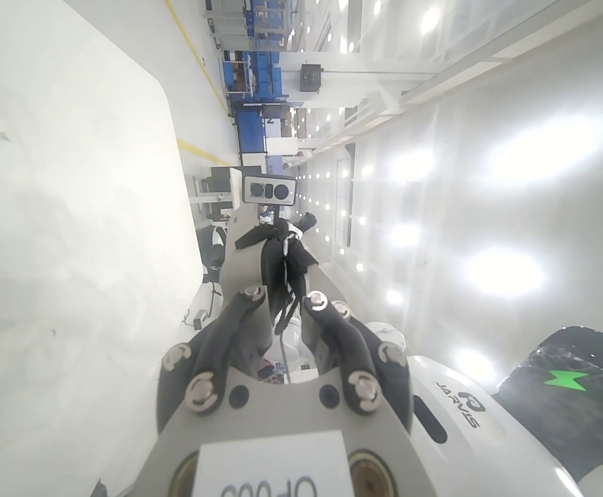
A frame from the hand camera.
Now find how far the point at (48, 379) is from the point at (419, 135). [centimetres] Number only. 607
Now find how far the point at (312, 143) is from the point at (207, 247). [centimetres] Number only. 575
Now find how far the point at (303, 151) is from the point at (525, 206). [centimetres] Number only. 537
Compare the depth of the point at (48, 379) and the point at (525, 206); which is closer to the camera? point at (48, 379)
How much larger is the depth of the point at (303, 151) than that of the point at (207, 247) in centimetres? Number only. 441
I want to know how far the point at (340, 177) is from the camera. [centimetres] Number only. 684
